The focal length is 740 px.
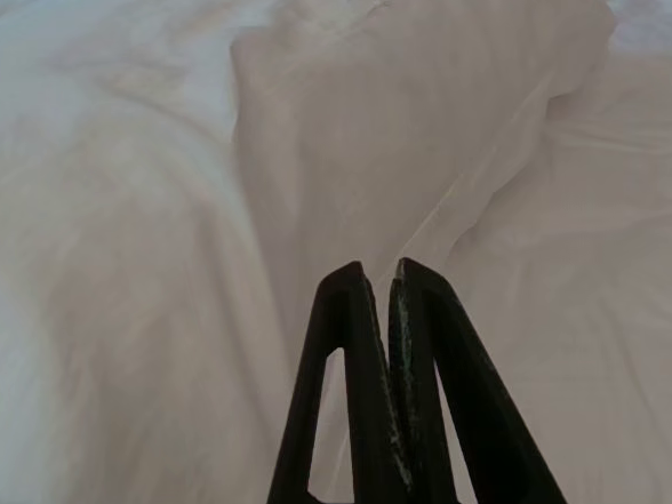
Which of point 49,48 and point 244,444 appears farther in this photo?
point 49,48

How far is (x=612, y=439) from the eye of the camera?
43.2 centimetres

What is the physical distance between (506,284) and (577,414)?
126 millimetres

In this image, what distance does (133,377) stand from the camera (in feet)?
0.820

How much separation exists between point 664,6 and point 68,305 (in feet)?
3.071

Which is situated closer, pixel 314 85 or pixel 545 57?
pixel 314 85

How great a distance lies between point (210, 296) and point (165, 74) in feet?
0.416

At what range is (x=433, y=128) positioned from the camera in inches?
17.82

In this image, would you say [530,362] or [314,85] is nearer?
[314,85]

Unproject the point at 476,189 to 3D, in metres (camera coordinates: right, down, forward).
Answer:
(0.095, -0.042, 0.509)

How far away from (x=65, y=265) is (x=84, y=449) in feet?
0.236

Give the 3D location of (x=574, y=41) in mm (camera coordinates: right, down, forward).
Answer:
(210, -185, 669)

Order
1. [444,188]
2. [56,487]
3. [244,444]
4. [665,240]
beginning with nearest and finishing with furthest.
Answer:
[56,487]
[244,444]
[444,188]
[665,240]

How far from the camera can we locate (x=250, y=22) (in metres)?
0.412

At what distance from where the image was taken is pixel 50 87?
1.116 ft

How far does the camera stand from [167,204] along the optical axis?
0.983 ft

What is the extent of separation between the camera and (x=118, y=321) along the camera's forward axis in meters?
0.259

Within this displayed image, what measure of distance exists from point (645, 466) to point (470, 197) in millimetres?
203

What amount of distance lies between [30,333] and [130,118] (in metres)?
0.120

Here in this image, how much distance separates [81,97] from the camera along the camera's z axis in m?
0.334

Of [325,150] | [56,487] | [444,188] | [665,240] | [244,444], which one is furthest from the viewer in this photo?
[665,240]

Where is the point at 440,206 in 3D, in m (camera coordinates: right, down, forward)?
(0.064, -0.027, 0.462)

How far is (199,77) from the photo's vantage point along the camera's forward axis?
1.167ft
